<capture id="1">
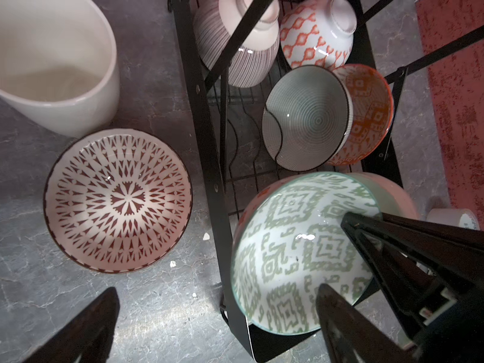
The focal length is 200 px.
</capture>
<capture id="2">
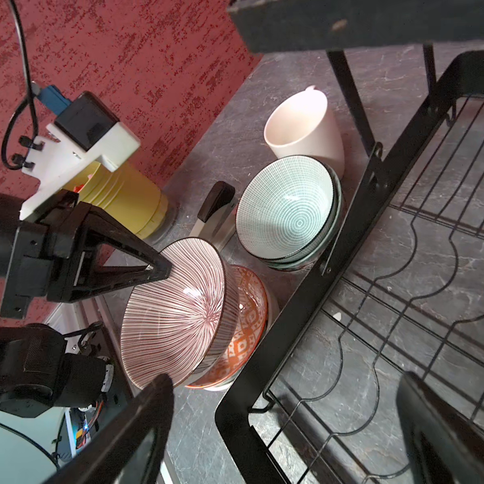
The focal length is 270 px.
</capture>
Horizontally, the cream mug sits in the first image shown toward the left.
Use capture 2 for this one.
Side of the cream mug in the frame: right.
